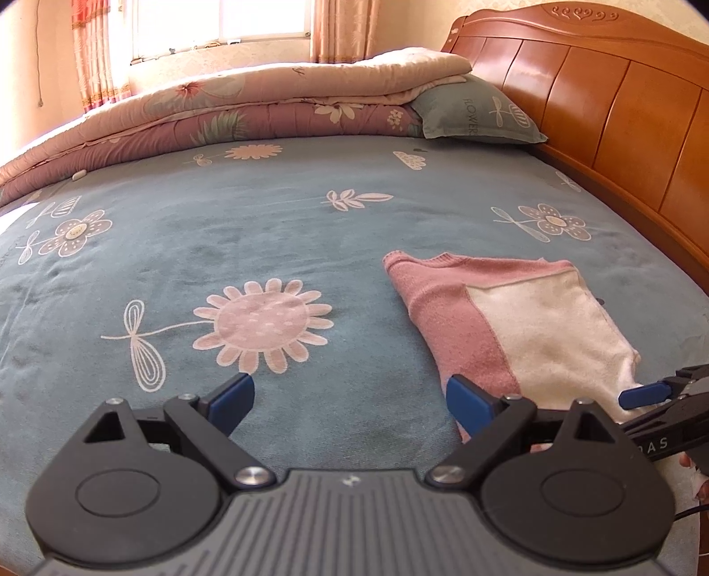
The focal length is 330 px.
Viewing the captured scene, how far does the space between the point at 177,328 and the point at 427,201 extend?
0.456 m

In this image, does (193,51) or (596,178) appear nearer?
(596,178)

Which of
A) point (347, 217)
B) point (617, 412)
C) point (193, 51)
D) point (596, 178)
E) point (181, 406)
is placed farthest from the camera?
point (193, 51)

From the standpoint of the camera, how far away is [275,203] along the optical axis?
1.782 feet

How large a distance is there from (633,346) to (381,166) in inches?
23.66

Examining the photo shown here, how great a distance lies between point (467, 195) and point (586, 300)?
36.0cm

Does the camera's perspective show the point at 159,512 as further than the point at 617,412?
No

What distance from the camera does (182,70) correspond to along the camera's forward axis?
5.963 ft

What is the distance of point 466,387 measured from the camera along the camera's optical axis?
126mm

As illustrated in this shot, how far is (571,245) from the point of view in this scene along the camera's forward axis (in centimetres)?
50.0

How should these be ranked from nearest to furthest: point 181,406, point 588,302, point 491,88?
point 181,406 < point 588,302 < point 491,88

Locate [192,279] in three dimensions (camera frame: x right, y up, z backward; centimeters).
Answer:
(-20.2, 1.1, -37.8)

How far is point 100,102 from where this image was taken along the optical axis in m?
1.579

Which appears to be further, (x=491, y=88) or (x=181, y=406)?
(x=491, y=88)

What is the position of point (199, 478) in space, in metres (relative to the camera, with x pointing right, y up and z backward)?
(-0.032, -0.039, -0.054)

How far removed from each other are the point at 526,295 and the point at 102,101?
2.738 metres

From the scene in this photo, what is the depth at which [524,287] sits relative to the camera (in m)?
0.336

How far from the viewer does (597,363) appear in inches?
10.17

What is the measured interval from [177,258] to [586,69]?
120.9 centimetres

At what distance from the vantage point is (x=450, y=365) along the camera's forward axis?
254 mm

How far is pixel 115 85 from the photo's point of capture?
157.4 cm

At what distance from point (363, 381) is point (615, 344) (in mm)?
268

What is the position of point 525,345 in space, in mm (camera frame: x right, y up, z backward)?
(151, -50, -262)
